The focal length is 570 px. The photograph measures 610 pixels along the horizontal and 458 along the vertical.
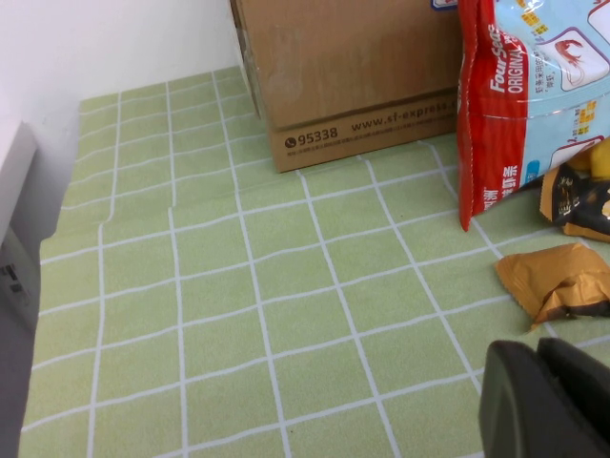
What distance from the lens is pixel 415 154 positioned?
43.3cm

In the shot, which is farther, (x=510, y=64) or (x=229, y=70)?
(x=229, y=70)

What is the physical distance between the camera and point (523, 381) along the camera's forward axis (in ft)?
0.305

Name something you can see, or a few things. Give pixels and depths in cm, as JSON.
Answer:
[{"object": "small orange packet", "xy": [558, 279], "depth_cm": 28.8}]

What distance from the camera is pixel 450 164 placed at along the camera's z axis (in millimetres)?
417

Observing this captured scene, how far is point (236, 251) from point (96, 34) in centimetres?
29.9

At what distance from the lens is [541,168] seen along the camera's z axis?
33.7 cm

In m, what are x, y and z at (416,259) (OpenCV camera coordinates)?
(0.070, 0.014, 0.352)

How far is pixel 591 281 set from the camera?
0.922 ft

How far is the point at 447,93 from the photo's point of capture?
16.51 inches

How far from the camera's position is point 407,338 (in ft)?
1.013

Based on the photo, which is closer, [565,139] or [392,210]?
[565,139]

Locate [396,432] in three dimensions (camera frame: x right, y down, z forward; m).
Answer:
(0.044, 0.092, 0.270)

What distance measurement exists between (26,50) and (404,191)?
0.382m

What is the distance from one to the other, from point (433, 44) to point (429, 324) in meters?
0.193

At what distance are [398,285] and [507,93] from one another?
0.121 meters

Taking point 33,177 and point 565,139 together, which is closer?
point 565,139

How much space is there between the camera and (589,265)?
0.938 feet
